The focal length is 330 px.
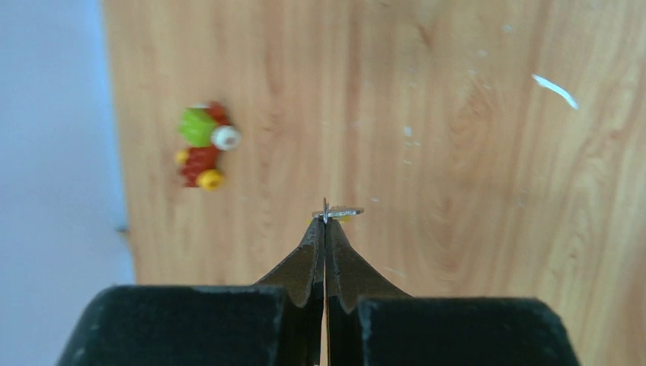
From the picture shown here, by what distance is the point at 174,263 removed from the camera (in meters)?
0.520

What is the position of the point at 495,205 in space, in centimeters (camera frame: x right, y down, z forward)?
(12.9, 1.5, 25.5)

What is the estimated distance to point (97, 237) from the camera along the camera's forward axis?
55.9 centimetres

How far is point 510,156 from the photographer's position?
243 millimetres

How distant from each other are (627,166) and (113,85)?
0.631m

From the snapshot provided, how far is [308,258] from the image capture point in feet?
0.319

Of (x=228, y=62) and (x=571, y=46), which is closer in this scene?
(x=571, y=46)

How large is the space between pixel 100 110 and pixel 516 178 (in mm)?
600

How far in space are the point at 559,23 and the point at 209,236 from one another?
0.437 meters

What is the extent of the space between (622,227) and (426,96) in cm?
16.1

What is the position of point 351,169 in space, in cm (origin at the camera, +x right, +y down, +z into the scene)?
(2.2, -1.6, 31.7)

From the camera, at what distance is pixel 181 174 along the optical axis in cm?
40.9

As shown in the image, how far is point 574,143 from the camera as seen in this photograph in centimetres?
22.1

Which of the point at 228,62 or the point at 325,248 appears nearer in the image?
the point at 325,248

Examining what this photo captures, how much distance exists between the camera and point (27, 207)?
1.556ft

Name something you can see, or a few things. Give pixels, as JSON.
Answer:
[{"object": "key", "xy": [340, 212]}]

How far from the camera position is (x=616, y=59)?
0.201 meters

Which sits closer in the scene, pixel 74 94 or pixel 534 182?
pixel 534 182
